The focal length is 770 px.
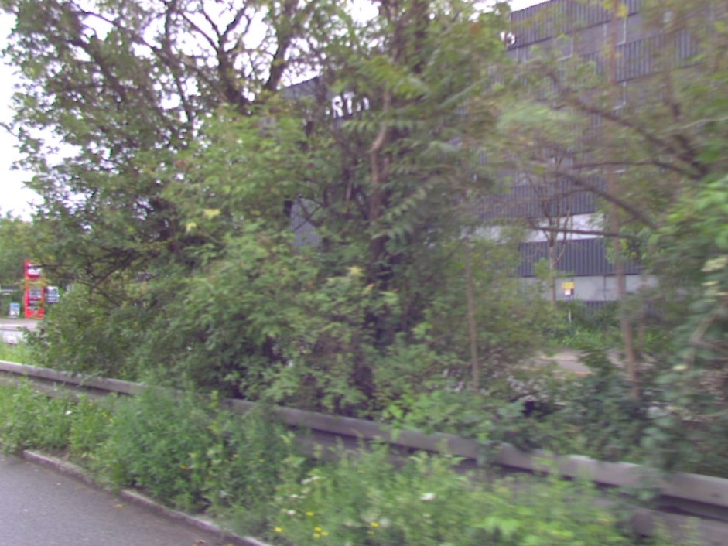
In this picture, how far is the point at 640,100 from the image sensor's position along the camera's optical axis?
12.9 feet

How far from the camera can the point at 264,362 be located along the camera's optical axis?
5.91m

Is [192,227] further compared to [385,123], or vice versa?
[192,227]

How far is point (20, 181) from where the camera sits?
716 centimetres

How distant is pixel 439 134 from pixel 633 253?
1722mm

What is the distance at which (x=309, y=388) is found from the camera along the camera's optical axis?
710cm

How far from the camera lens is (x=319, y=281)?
4825mm

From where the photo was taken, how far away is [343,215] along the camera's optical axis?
5.83 m

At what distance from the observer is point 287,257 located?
5702 millimetres

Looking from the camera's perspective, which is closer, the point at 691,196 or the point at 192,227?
the point at 691,196

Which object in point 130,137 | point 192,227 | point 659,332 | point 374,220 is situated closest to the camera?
point 659,332

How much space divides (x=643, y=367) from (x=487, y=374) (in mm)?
1346

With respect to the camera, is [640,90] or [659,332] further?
[659,332]

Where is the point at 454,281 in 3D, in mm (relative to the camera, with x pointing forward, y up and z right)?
(4969, -54, 593)

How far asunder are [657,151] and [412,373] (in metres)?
1.85

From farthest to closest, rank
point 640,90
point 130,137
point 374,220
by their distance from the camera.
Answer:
1. point 130,137
2. point 374,220
3. point 640,90

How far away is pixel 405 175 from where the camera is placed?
5.48 metres

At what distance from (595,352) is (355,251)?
173 cm

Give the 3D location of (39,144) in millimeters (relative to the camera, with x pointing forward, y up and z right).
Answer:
(7396, 1161, -3005)

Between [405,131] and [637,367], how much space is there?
2.28 meters

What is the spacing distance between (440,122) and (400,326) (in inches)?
54.2

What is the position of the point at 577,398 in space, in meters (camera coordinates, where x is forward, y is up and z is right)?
(5.36, -0.87, 1.52)

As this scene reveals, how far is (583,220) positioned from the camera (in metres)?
4.04
